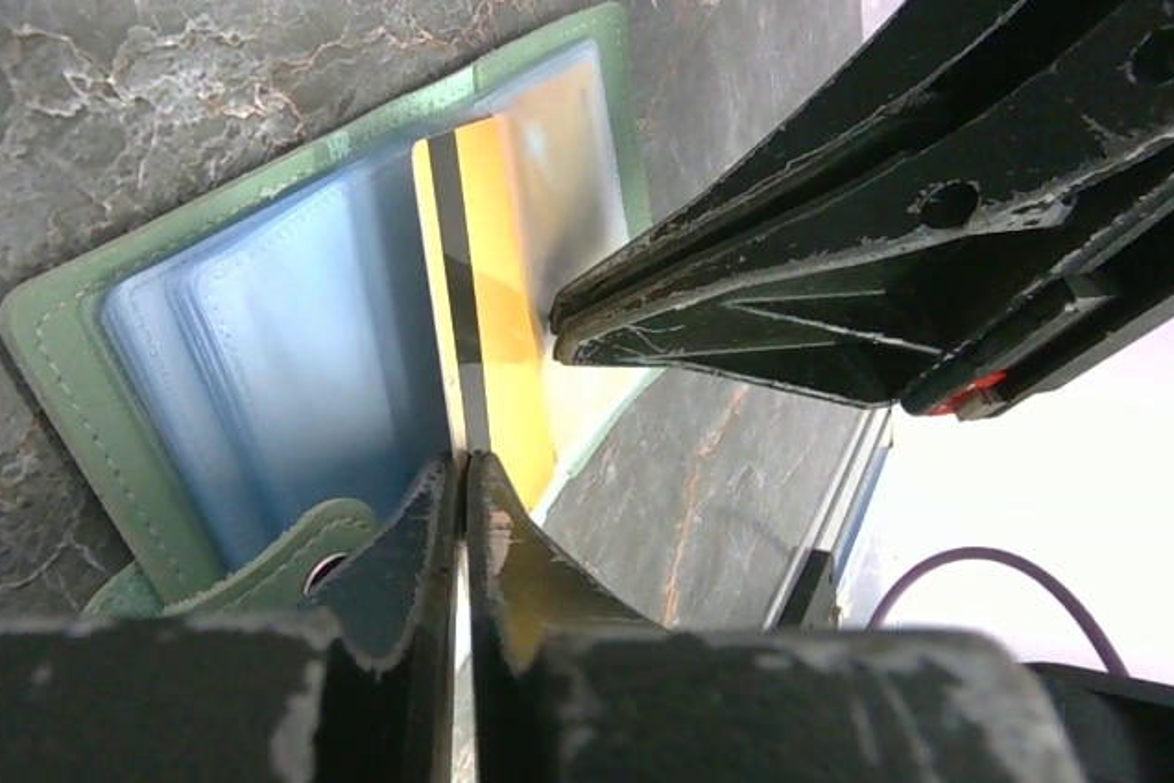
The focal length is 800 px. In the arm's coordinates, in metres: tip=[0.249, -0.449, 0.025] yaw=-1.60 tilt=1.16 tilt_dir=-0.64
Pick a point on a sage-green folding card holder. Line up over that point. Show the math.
Sage-green folding card holder: at (48, 314)
Going straight down, the gripper lands at: (406, 465)
Error right in the image ≈ -0.069 m
Error up in the image ≈ 0.028 m
Image right, in the arm's axes = (cos(yaw), sin(yaw)) = (cos(-1.60), sin(-1.60)) = (-0.029, -1.000)
Image up, in the arm's axes = (-sin(yaw), cos(yaw)) = (1.000, -0.029)
Move = error right × image right + error up × image up = -0.069 × (-0.029, -1.000) + 0.028 × (1.000, -0.029) = (0.030, 0.068) m
New position = tip + move = (0.249, -0.449) + (0.030, 0.068) = (0.279, -0.381) m
Length of the move = √(0.030² + 0.068²) = 0.074 m
Lined up to begin with (within 0.02 m)? 0.074 ≥ 0.02, so no
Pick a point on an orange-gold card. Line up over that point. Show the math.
Orange-gold card: at (462, 161)
Going straight down, the gripper lands at: (406, 465)
Error right in the image ≈ 0.001 m
Error up in the image ≈ 0.057 m
Image right, in the arm's axes = (cos(yaw), sin(yaw)) = (cos(-1.60), sin(-1.60)) = (-0.029, -1.000)
Image up, in the arm's axes = (-sin(yaw), cos(yaw)) = (1.000, -0.029)
Move = error right × image right + error up × image up = 0.001 × (-0.029, -1.000) + 0.057 × (1.000, -0.029) = (0.057, -0.003) m
New position = tip + move = (0.249, -0.449) + (0.057, -0.003) = (0.306, -0.452) m
Length of the move = √(0.057² + (-0.003)²) = 0.057 m
Lined up to begin with (within 0.02 m)? 0.057 ≥ 0.02, so no
